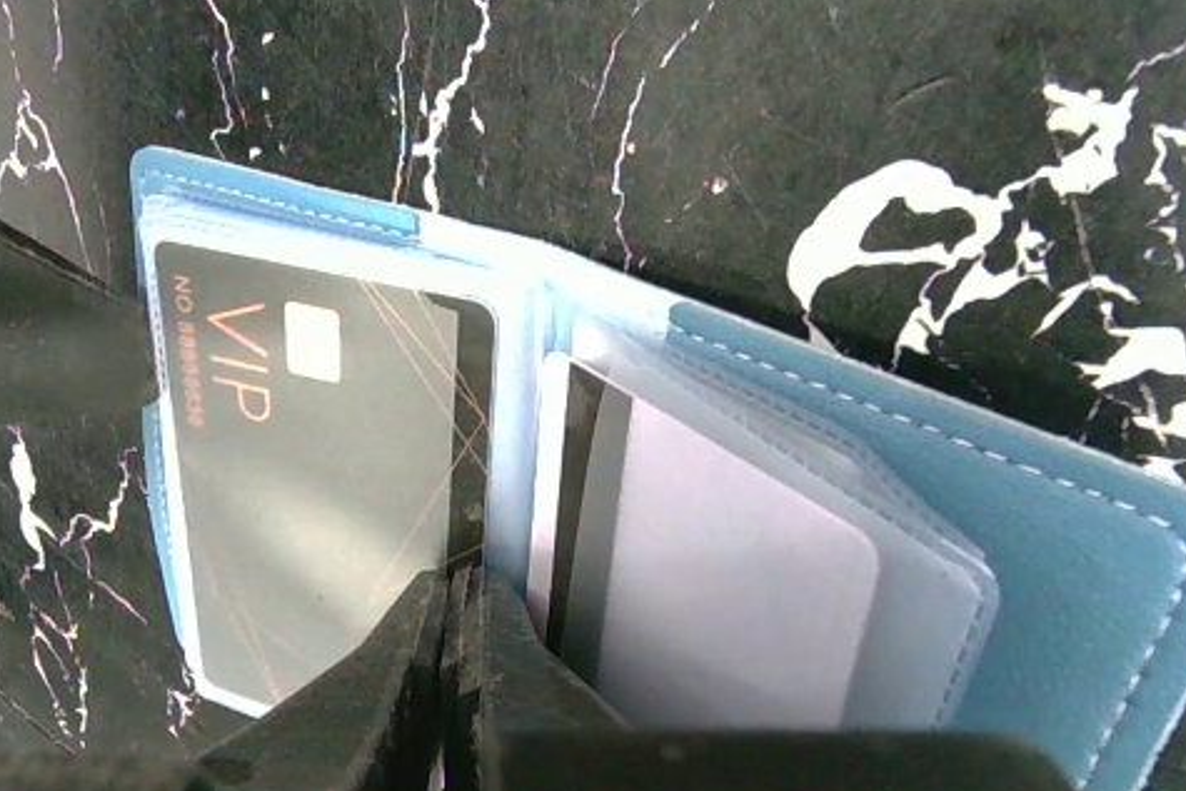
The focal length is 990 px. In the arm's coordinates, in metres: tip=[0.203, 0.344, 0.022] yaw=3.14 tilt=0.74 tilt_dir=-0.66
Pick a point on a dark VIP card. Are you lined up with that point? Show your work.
Dark VIP card: pixel (330, 393)
Going straight down, the gripper lands at: (480, 566)
Error right in the image ≈ -0.018 m
Error up in the image ≈ 0.029 m
Image right, in the arm's axes = (cos(yaw), sin(yaw)) = (cos(3.14), sin(3.14)) = (-1.000, 0.002)
Image up, in the arm's axes = (-sin(yaw), cos(yaw)) = (-0.002, -1.000)
Move = error right · image right + error up · image up = -0.018 · (-1.000, 0.002) + 0.029 · (-0.002, -1.000) = (0.018, -0.029) m
Goal = tip + move = (0.203, 0.344) + (0.018, -0.029) = (0.221, 0.315) m
Distance to move = √(0.018² + (-0.029)²) = 0.034 m
Lined up (within 0.02 m)? 0.034 ≥ 0.02, so no
